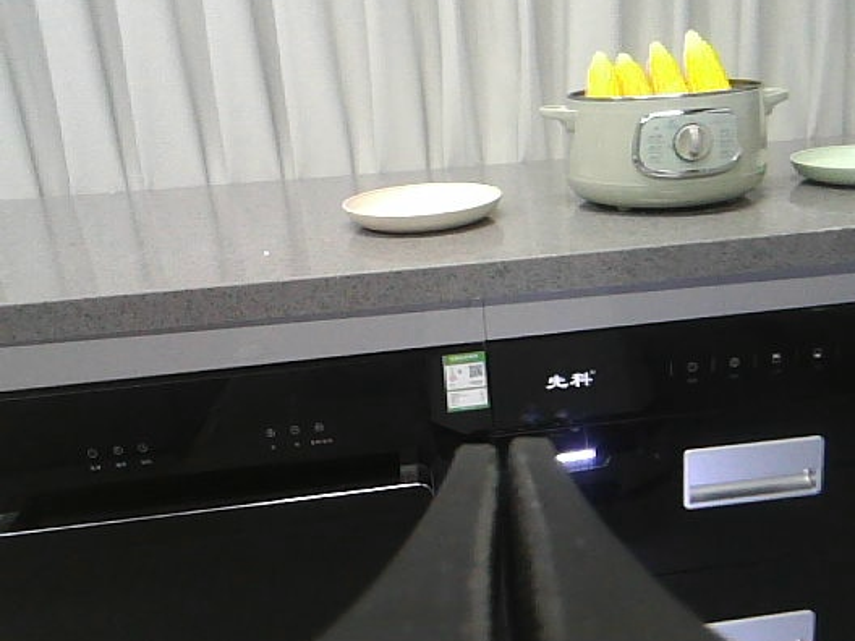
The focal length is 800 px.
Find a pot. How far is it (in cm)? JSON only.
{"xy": [667, 149], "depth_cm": 89.0}
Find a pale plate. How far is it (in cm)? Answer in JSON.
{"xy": [415, 216], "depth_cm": 90.2}
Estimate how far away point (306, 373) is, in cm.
82.1
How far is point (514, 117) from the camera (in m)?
1.39
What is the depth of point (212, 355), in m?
0.80
